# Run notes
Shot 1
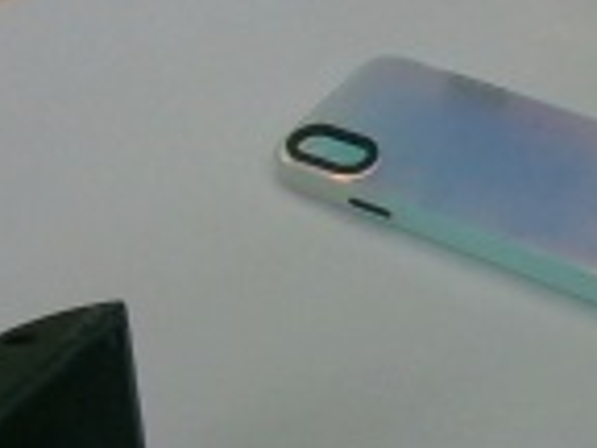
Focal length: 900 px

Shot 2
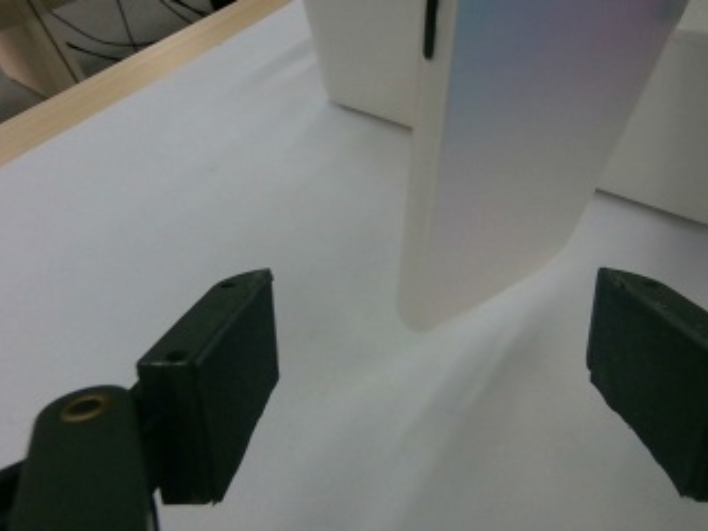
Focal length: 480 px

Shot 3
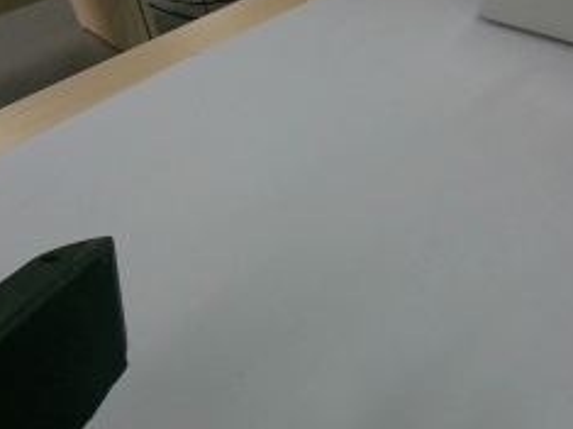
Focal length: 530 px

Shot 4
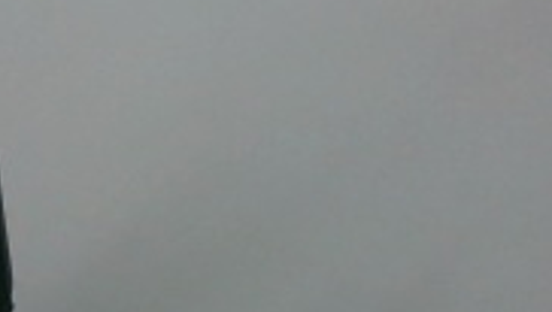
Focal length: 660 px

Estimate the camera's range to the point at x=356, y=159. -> 26.2 centimeters
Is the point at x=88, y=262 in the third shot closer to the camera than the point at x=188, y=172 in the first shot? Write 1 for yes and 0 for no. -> 1
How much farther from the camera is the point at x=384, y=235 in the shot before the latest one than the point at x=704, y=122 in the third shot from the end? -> 6.8 centimeters
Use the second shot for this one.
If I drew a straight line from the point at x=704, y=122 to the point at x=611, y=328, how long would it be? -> 16.0 centimeters
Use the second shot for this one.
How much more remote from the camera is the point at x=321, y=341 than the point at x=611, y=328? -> 12.5 centimeters
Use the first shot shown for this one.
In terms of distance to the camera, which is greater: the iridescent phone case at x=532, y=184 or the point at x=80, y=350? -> the iridescent phone case at x=532, y=184
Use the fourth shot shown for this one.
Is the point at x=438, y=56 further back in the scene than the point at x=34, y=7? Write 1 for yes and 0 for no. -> 0
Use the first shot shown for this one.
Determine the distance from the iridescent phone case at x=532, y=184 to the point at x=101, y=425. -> 22.5 centimeters
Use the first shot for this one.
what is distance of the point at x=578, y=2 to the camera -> 38.5 centimeters
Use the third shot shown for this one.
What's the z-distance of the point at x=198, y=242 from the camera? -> 27.6 centimeters
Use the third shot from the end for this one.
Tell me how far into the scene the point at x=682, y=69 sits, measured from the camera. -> 18.5 centimeters
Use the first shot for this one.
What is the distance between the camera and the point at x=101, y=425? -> 9.0 centimeters
